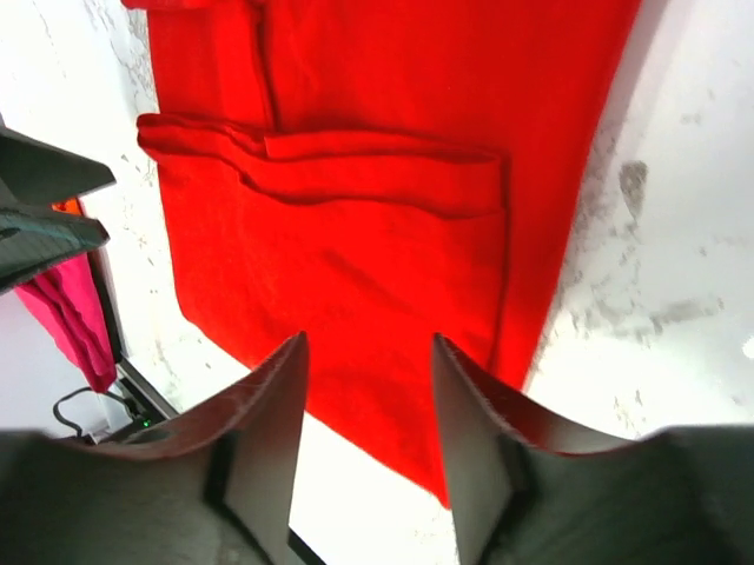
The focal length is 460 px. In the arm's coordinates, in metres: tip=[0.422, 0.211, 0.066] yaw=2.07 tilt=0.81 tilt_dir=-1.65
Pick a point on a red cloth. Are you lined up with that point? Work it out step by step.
Red cloth: at (359, 238)
Going straight down, the gripper lands at: (439, 301)
Offset right in the picture: about -0.040 m
Offset up in the picture: about 0.017 m
Picture right, in the arm's axes = (cos(yaw), sin(yaw)) = (cos(2.07), sin(2.07)) = (-0.479, 0.878)
Picture up, in the arm's axes = (-sin(yaw), cos(yaw)) = (-0.878, -0.479)
Move = offset right * picture right + offset up * picture up = -0.040 * (-0.479, 0.878) + 0.017 * (-0.878, -0.479) = (0.004, -0.043) m
Target = tip + move = (0.422, 0.211) + (0.004, -0.043) = (0.426, 0.168) m
Length of the move = sqrt(0.004^2 + (-0.043)^2) = 0.043 m
Lined up (within 0.02 m)? 0.043 >= 0.02, so no
